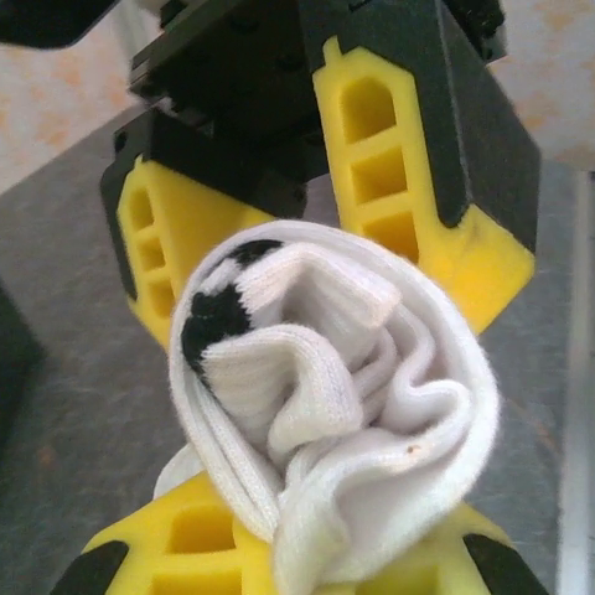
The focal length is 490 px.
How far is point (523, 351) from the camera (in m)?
0.41
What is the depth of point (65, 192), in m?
0.65
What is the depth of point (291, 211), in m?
0.17
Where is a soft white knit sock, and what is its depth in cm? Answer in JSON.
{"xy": [335, 393], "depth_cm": 5.9}
